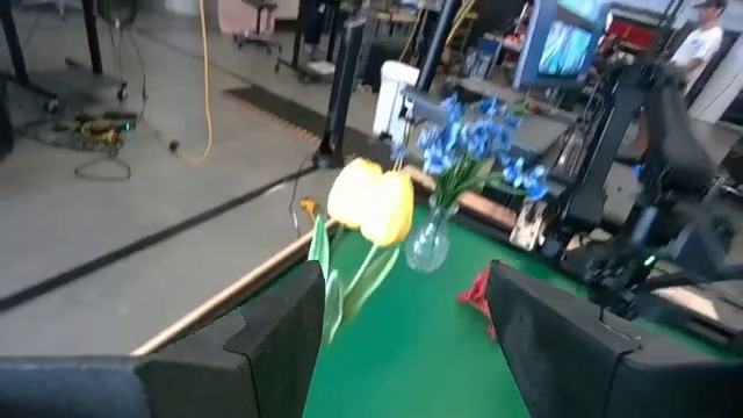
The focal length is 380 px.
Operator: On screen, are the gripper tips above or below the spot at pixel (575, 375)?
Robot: above
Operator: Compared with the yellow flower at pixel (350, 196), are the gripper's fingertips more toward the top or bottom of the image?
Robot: bottom
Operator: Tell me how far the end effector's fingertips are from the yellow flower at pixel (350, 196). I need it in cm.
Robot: 15.6 centimetres
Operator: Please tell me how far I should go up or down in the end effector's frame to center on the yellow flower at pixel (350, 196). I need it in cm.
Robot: down by 2.3 centimetres
